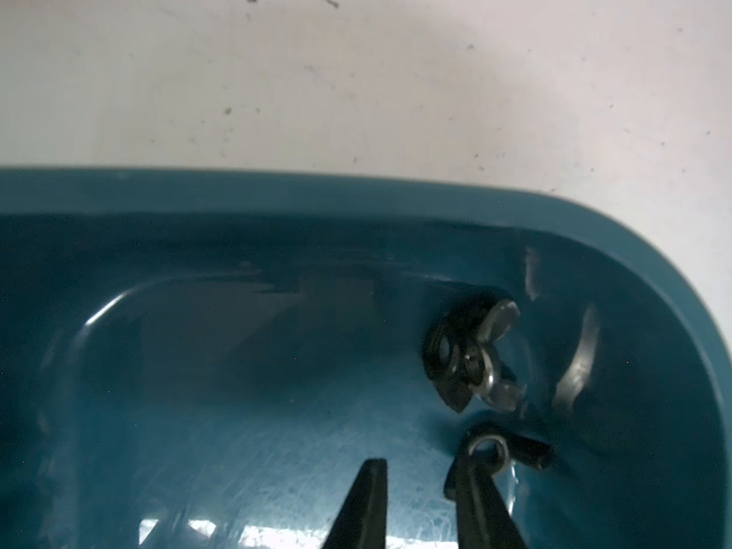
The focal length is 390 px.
[INFO] farthest of the point at (687, 311) and the point at (724, 99): The point at (724, 99)
[INFO] lens-to-point at (177, 371) distance: 12.1 centimetres
[INFO] the point at (145, 503) depth from viewpoint: 12.5 centimetres
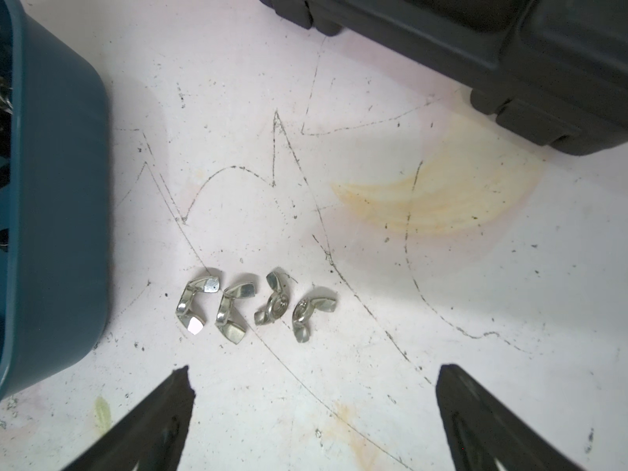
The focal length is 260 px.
[INFO] farthest of the point at (550, 323) and the point at (110, 73): The point at (110, 73)
[INFO] lens-to-point at (260, 102) distance: 18.7 centimetres
[INFO] the point at (314, 293) depth from viewpoint: 17.4 centimetres
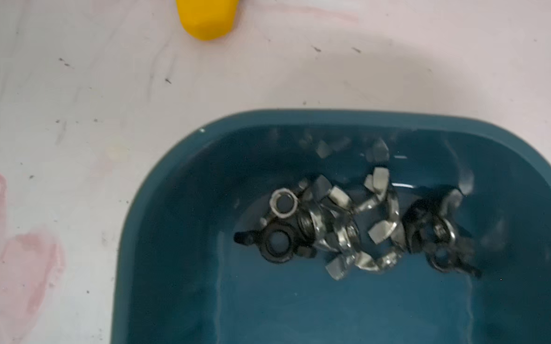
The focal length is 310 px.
[INFO] farthest of the point at (103, 196) and the point at (510, 263): The point at (103, 196)
[INFO] lens-to-point at (232, 127) distance: 11.4 centimetres
[INFO] the point at (454, 287) depth from viewpoint: 15.1 centimetres
